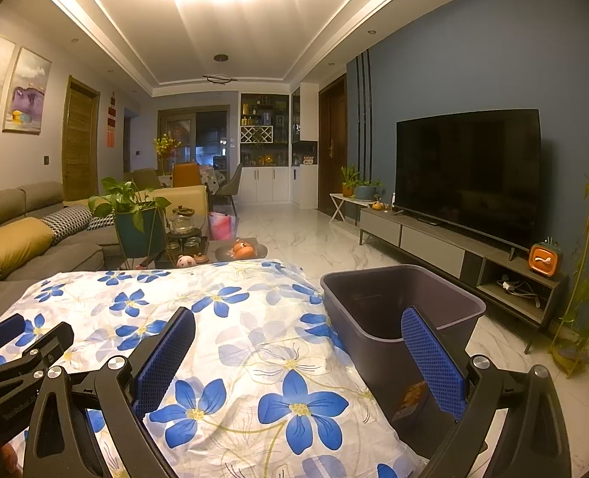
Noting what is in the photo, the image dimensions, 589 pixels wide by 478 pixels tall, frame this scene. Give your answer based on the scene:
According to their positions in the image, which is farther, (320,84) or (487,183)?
(320,84)

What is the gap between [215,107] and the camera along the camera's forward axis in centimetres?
446.0

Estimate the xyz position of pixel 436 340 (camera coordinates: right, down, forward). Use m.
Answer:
(0.053, 0.038, 0.078)

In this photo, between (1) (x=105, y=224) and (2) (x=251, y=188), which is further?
(2) (x=251, y=188)

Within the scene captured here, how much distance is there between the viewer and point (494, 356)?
32.21 inches

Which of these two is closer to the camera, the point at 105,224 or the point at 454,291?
the point at 454,291

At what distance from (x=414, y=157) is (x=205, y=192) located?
189.0 centimetres

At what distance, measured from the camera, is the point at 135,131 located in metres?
4.111

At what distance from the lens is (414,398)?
0.320m

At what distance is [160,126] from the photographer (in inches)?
170.23

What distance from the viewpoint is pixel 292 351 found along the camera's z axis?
0.303m

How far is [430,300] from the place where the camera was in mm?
435

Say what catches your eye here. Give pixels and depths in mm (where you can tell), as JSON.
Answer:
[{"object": "white cloth", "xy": [233, 341], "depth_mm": 312}, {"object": "floor", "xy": [323, 239], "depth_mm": 2740}, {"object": "dark bin", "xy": [401, 309]}]

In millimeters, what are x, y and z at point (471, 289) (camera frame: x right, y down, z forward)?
(1042, 298, 1198)

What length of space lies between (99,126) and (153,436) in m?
4.095

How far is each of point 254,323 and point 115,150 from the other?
14.560 feet

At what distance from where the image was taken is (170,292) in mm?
475

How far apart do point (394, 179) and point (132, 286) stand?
8.423 ft
